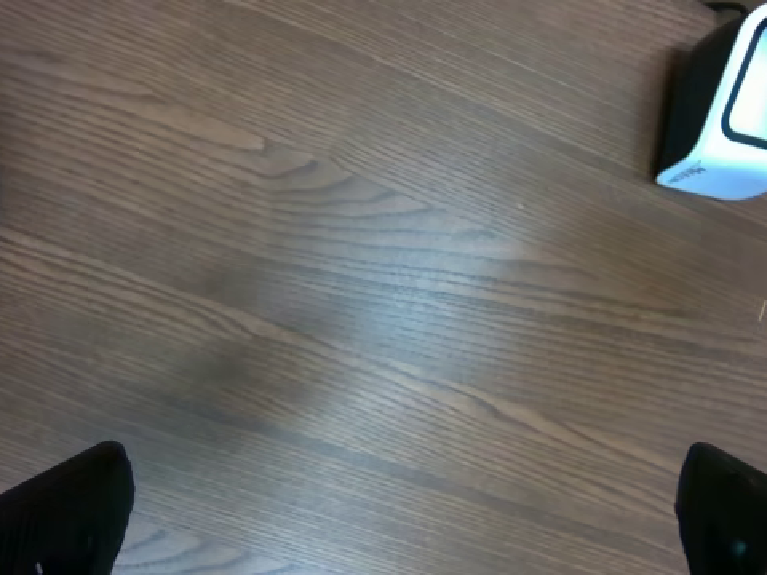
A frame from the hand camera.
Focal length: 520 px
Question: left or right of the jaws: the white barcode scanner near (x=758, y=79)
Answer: Right, no doubt.

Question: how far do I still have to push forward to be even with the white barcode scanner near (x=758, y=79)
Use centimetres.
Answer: 31.8 cm or so.

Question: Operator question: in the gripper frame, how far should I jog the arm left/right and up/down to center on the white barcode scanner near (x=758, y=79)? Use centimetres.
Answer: Go 25.4 cm to the right and 4.6 cm up.

